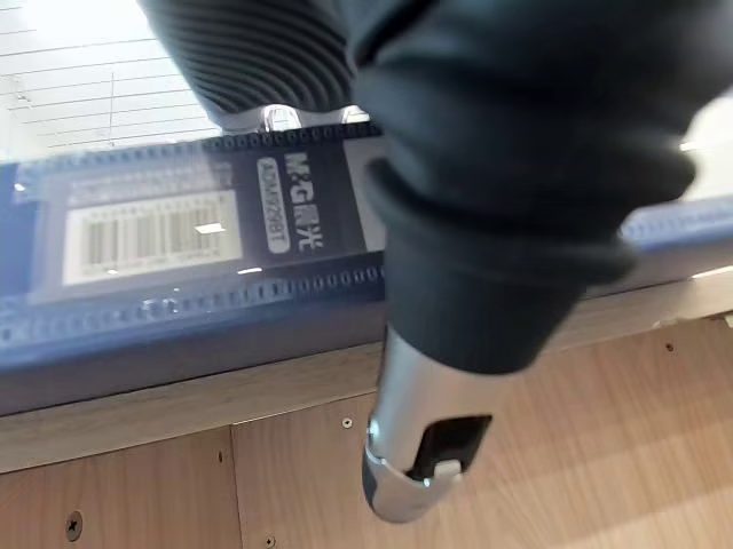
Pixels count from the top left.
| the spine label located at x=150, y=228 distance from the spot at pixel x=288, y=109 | 4.2 cm |
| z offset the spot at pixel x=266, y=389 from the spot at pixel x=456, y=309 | 2.6 cm |
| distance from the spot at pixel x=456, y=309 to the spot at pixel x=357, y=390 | 4.1 cm |
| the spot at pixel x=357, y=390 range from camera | 8.6 cm |
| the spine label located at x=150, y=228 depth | 6.9 cm |
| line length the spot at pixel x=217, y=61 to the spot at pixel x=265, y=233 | 3.6 cm |
